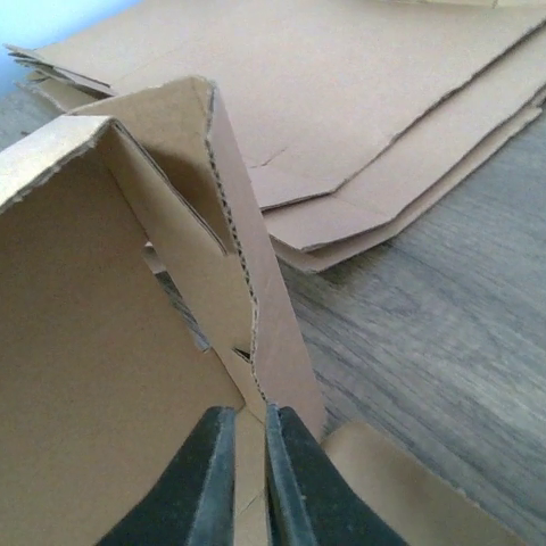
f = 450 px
(1) On which side, left or right, of the fingers is the paper box at column 47, row 378?
Solution: Left.
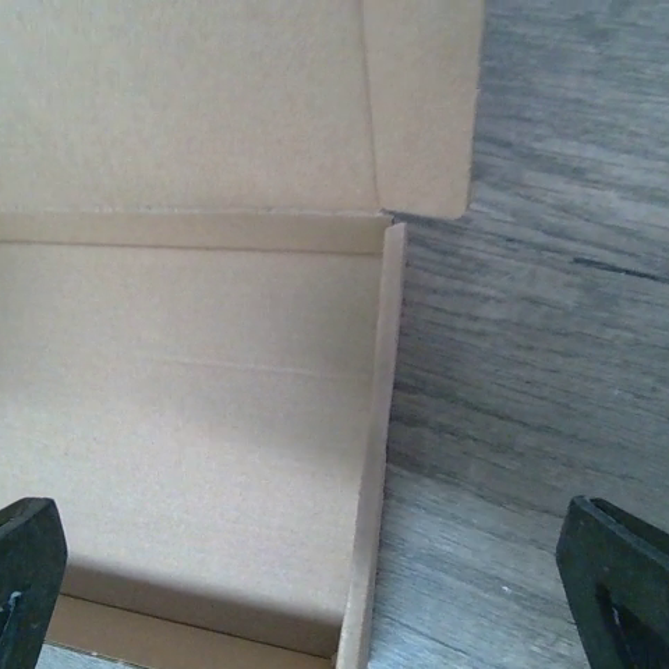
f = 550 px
(2) On which side, left or right, of the fingers is the box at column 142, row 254?
Solution: Left.
